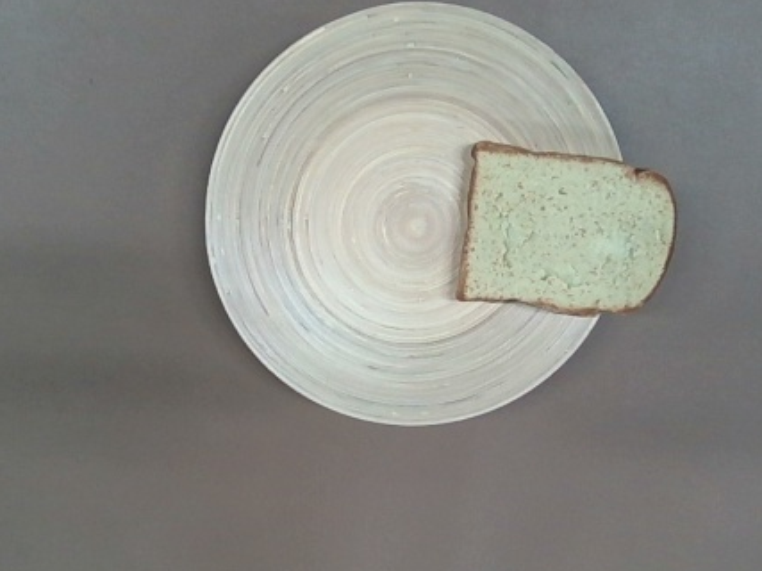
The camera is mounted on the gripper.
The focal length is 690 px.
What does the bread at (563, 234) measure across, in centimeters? Probably around 14.1 centimeters.
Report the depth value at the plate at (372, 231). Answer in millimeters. The camera is 526 millimeters from the plate at (372, 231).
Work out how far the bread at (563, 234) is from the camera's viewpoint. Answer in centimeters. Depth: 48.5 centimeters.
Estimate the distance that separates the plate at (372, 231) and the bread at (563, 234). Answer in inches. Looks like 5.5 inches.
